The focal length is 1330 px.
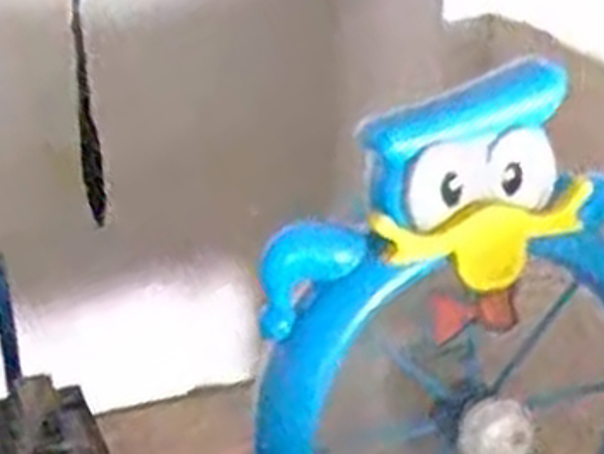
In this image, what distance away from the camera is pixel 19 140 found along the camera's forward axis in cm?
132.4

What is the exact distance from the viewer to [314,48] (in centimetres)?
131.6

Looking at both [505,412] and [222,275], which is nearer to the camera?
[505,412]

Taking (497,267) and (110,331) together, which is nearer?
(497,267)

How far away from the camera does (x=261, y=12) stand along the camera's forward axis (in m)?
1.24

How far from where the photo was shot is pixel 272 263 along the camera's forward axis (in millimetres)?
657

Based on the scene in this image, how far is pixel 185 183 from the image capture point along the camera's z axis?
144.8 cm

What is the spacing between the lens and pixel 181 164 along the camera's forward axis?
4.651 feet

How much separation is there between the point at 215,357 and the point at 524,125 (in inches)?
40.31

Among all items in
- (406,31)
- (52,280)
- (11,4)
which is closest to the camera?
(11,4)

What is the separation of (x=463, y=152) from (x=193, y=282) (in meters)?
0.95

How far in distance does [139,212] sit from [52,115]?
18.3 centimetres

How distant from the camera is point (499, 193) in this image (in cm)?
65.3

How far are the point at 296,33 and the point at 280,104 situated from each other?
12.0 cm

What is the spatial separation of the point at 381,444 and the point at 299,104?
715mm

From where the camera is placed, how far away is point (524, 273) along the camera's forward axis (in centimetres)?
67.7

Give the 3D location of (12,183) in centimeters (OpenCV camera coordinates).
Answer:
(-29.4, -4.4, 135.1)

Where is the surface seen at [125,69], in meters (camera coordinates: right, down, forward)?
(-0.165, -0.147, 1.243)

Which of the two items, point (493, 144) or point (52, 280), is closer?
point (493, 144)

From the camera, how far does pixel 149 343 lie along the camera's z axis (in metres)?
1.59

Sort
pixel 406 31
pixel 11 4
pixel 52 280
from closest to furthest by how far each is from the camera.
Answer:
pixel 11 4
pixel 406 31
pixel 52 280

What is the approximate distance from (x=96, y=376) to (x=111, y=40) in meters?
0.54

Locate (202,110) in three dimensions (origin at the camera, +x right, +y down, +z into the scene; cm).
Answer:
(-10.1, -11.9, 135.2)
